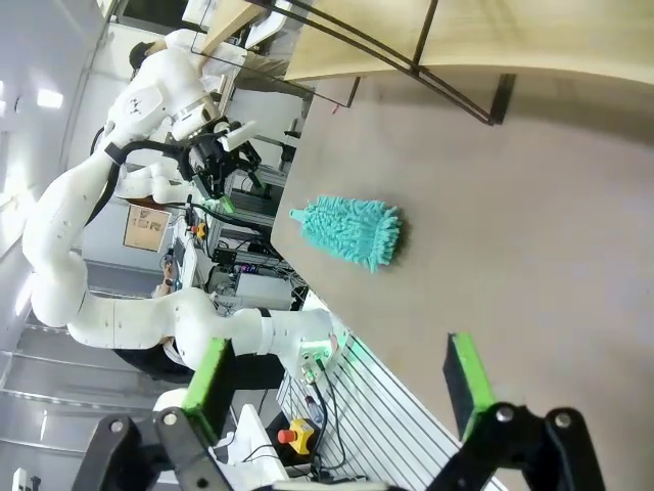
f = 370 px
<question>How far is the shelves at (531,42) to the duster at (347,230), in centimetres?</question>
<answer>About 43.3 centimetres.</answer>
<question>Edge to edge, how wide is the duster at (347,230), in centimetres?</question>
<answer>Maybe 11.6 centimetres.</answer>
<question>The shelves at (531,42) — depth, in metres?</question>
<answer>Maybe 0.236 metres.</answer>
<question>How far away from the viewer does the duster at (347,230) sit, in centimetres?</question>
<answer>Looks like 62.4 centimetres.</answer>
